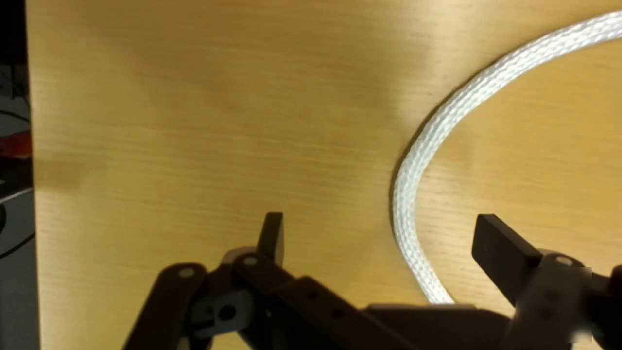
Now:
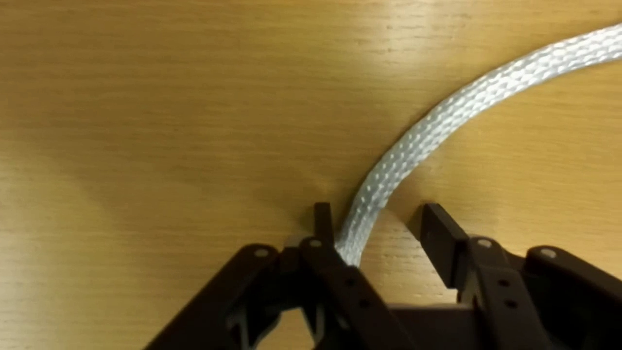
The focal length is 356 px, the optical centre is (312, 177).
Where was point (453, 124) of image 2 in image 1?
[513, 74]
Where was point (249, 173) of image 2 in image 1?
[341, 99]
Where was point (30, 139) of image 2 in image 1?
[173, 52]
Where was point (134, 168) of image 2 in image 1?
[251, 85]
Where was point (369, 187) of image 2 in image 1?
[438, 119]
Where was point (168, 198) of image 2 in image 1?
[274, 112]
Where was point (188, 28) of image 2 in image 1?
out of view
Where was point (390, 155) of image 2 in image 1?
[459, 94]
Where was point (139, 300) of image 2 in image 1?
[238, 192]
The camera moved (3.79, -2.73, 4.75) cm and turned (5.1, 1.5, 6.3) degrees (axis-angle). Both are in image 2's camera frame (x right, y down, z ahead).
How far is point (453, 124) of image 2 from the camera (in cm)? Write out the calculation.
Match in image 1: (513, 74)
Lens distortion: small
With the camera's turn undone = (513, 74) rotated by (-5.1, -1.5, -6.3) degrees = (486, 89)
Shift in y = 89 − 124 = -35 px
Pixels from centre = 89 − 177 = -88 px
Depth = (focal length × move down − pixels from centre × move ahead) ÷ shift = (356 × (-2.73) − (-88) × 4.75) ÷ (-35) = (-971.88 − (-418)) ÷ (-35) = -553.88 ÷ (-35) = 15.8 cm
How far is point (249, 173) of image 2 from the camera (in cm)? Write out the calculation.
Match in image 1: (341, 99)
Lens distortion: small
With the camera's turn undone = (341, 99) rotated by (-5.1, -1.5, -6.3) degrees = (324, 130)
Shift in x = 324 − 249 = 75 px
Pixels from centre = 324 − 312 = 12 px
Depth = (focal length × move right − pixels from centre × move ahead) ÷ shift = (356 × 3.79 − 12 × 4.75) ÷ 75 = (1349.24 − 57) ÷ 75 = 1292.24 ÷ 75 = 17.2 cm
